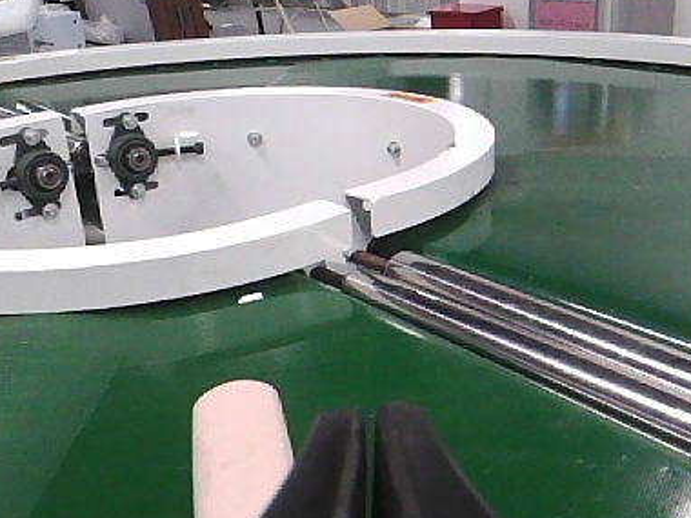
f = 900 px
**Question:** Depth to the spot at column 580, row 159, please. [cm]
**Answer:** Close to 92.8cm.

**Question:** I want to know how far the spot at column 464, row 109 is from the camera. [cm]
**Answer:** Close to 98.7cm.

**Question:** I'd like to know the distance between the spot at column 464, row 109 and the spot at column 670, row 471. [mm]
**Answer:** ~629mm

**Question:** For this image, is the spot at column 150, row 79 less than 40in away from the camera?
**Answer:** Nope

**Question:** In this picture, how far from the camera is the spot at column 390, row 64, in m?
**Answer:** It's roughly 1.560m from the lens.

